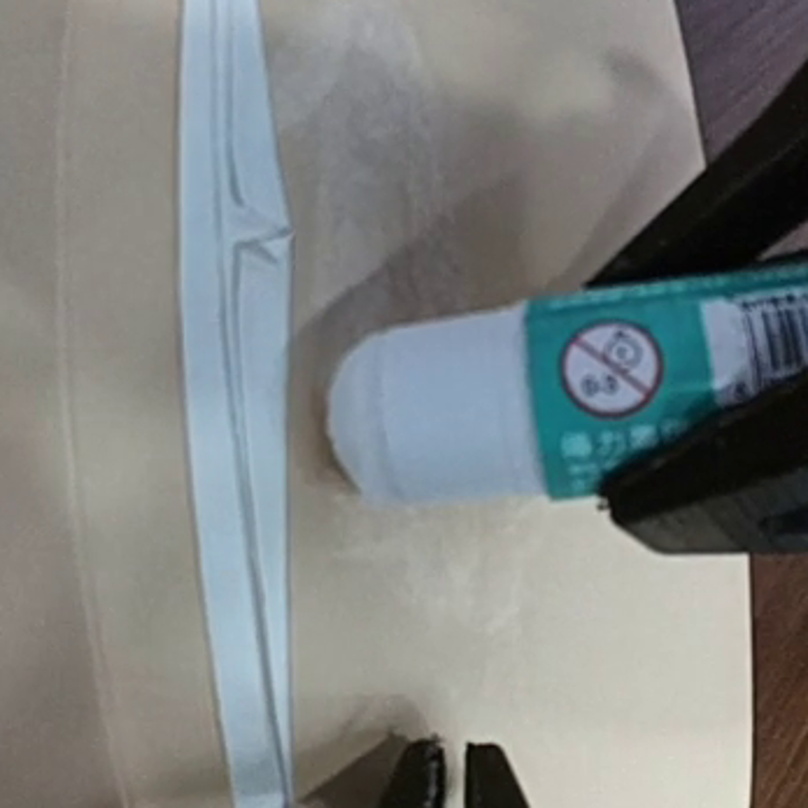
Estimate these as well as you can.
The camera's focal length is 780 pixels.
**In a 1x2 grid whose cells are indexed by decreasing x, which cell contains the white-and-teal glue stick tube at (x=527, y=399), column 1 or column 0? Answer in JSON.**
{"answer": "column 0"}

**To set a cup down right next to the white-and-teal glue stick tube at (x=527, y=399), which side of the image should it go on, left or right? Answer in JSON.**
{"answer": "right"}

